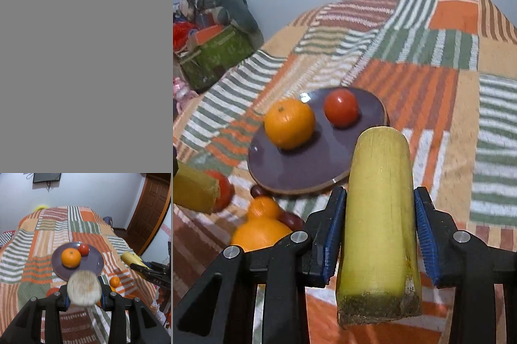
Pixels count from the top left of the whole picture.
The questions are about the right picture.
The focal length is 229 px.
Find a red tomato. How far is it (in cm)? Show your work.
Position in the image: (341, 107)
Edges: (331, 91), (351, 125)
Apparent span = √((351 - 331)² + (125 - 91)²) = 39 px
Physical span ≈ 5.2 cm
Distance from the camera = focal length · physical span / apparent span = 229 · 5.2 / 39 = 30.5 cm
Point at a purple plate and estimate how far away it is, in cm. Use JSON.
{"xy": [296, 167], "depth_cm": 26.3}
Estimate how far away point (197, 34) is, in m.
1.019
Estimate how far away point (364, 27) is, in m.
0.513
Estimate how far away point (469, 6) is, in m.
0.498
